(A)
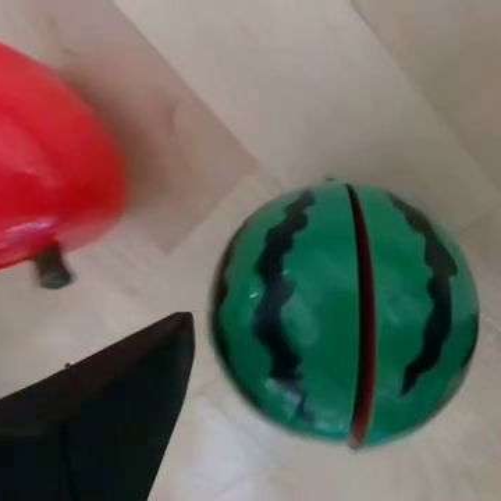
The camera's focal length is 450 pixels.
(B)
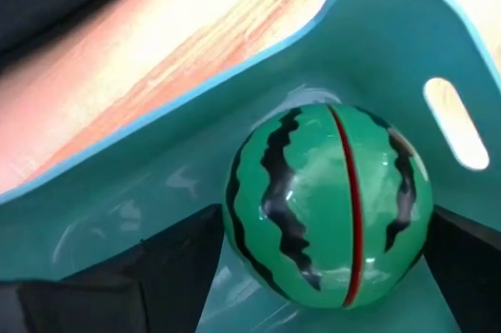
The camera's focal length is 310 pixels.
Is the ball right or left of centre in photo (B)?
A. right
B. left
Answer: A
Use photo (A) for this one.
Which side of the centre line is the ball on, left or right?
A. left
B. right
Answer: B
